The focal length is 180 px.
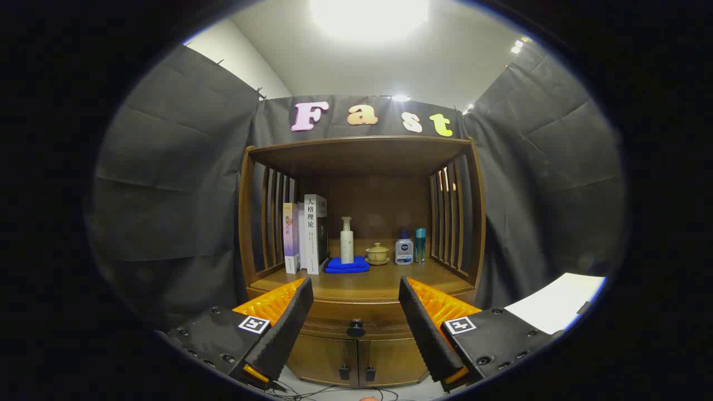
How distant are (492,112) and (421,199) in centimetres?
111.6

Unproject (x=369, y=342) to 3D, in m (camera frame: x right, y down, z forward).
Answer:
(0.018, 0.348, 0.300)

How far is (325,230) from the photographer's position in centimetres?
61.6

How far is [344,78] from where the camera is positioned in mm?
2065

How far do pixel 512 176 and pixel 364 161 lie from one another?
981 mm

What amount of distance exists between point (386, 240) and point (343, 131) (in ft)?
3.030

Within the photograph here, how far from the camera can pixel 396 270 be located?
525 mm

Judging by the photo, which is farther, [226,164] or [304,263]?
[226,164]

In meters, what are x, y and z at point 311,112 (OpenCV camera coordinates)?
(-0.374, -0.819, 1.158)

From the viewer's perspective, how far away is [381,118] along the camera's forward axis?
121.5 centimetres

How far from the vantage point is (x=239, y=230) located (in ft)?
1.162

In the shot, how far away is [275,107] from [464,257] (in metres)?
1.567

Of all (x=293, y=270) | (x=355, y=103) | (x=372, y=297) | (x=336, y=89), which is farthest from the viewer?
(x=336, y=89)

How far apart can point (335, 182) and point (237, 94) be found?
1.151 metres

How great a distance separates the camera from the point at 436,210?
0.629 m

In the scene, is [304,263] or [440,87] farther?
[440,87]

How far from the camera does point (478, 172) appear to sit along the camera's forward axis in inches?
13.09

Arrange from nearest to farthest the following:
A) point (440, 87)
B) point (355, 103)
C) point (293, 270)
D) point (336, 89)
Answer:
point (293, 270) → point (355, 103) → point (440, 87) → point (336, 89)

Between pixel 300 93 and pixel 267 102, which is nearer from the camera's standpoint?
pixel 267 102

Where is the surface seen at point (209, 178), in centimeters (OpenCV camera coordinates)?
(-80.2, -17.9, 70.2)

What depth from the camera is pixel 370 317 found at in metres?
0.316

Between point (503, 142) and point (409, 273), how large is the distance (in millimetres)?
1167

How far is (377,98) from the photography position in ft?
4.137
